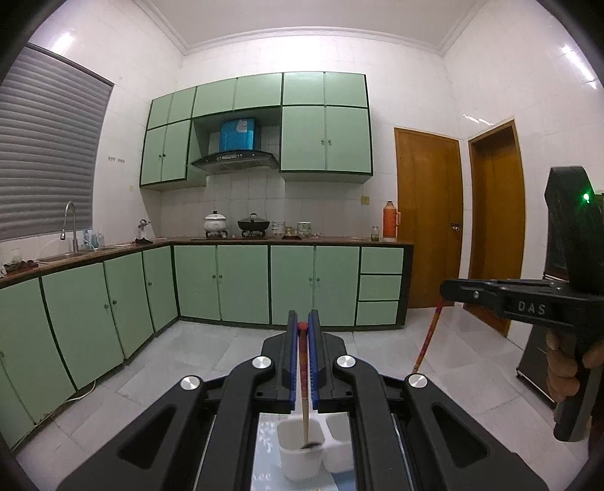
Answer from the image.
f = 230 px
### Tell me the distance from the viewpoint to the spot at pixel (431,138). No need to be exact.
~214 centimetres

### Is the spot at pixel (153,394) less than 200 centimetres out from the lens?
yes

### how far apart the spot at pixel (469,226) and the spot at pixel (153,394)
No need to be exact.
~328 centimetres

### What's the camera depth reading for the spot at pixel (235,128)? No need to be exact.
~197 centimetres

### The spot at pixel (407,109) or the spot at pixel (342,402), farther from camera?
the spot at pixel (407,109)

### depth of the spot at pixel (338,205)
No need to be exact.
~232 centimetres

### Depth to the spot at pixel (469,226), please. No need to be exact.
~217 centimetres

### Give an estimate of the distance between the spot at pixel (338,205) and the spot at pixel (235,128). No need to be exact.
~131 centimetres

